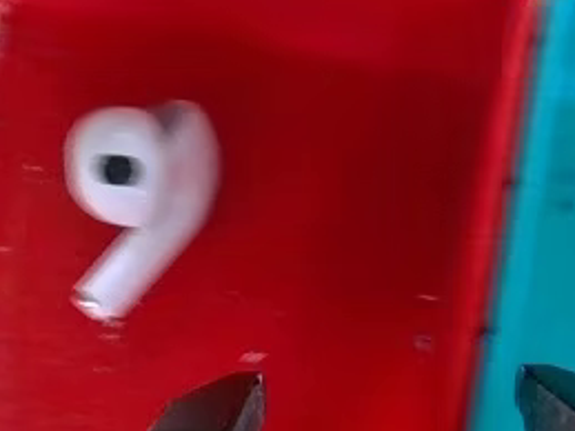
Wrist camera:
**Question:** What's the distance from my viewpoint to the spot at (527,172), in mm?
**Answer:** 130 mm or so.

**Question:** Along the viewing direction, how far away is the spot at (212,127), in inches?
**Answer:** Roughly 6.5 in.

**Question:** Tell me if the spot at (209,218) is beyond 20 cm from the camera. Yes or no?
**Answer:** No

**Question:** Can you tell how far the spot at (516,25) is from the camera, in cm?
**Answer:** Roughly 12.9 cm from the viewpoint.

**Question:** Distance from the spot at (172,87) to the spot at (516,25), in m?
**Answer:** approx 0.068 m

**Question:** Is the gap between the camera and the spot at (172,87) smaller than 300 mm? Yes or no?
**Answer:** Yes

